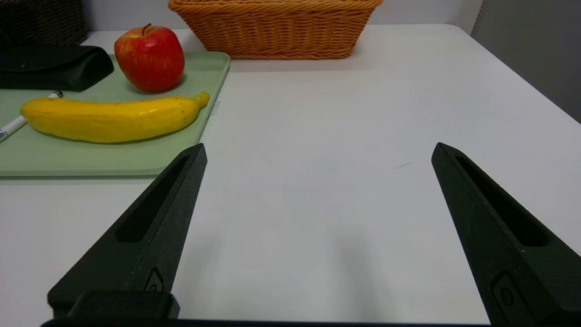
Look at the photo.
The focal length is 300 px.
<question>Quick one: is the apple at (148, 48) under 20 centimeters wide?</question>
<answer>yes</answer>
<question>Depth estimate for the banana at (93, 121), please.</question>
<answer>28.4 centimeters</answer>
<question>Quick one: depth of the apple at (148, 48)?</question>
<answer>33.9 centimeters</answer>
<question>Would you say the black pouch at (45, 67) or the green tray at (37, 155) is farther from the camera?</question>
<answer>the black pouch</answer>
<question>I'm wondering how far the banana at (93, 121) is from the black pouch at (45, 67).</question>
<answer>18.1 centimeters</answer>
